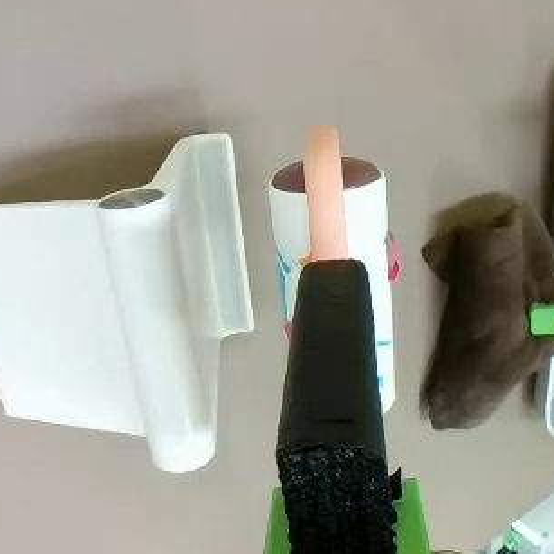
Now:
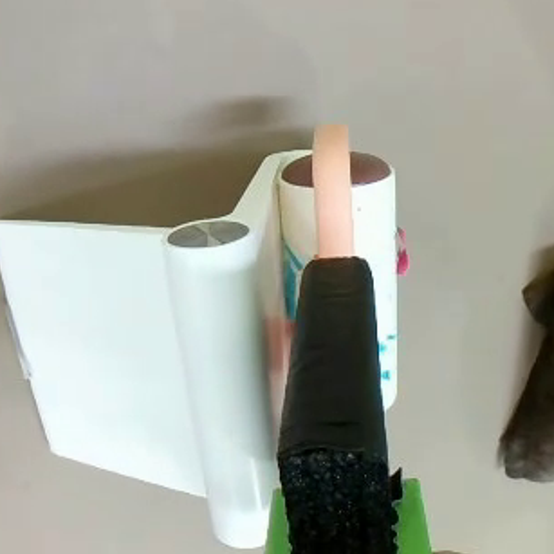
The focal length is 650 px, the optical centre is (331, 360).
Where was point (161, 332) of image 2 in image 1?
[97, 284]
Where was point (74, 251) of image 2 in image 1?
[20, 224]
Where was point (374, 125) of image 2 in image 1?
[269, 108]
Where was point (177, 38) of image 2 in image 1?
[95, 44]
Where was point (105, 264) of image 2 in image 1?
[47, 231]
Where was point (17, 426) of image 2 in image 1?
out of view
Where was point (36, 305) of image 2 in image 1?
out of view
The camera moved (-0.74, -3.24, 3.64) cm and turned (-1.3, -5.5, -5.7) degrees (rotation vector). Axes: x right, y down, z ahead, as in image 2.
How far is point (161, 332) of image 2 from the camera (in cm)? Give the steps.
In image 1: (97, 284)
Lens distortion: too large to triangulate
Depth by eye ≈ 20.4 cm
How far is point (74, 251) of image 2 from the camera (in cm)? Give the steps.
In image 1: (20, 224)
Lens distortion: too large to triangulate
Depth by eye ≈ 20.2 cm
